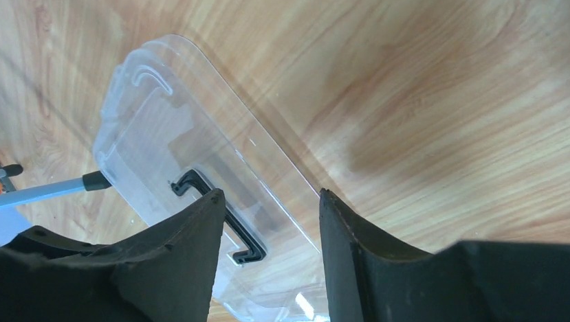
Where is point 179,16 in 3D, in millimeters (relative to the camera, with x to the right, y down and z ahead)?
(-57, -78, 157)

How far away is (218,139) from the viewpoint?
194 mm

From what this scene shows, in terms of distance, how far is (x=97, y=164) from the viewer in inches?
12.09

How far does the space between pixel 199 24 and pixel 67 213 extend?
48.3cm

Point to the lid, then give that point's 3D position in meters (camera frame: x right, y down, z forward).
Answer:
(198, 134), at (-0.060, -0.018, 0.202)

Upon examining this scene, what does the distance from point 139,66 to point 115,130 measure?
8.8 cm

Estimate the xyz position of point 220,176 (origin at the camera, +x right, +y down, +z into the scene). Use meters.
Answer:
(-0.047, 0.011, 0.214)

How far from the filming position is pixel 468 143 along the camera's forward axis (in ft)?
0.392

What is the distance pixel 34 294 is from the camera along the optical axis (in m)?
0.038

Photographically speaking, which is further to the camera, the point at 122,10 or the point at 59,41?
the point at 59,41

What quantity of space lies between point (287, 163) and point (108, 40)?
0.149 m

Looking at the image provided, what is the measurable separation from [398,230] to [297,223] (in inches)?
2.58

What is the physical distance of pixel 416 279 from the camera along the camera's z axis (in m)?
0.043

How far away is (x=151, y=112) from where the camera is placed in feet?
0.705

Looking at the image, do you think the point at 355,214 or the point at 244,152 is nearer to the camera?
the point at 355,214

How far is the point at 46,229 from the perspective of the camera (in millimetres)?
209

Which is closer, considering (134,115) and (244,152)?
(244,152)

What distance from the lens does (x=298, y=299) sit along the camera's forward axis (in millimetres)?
250
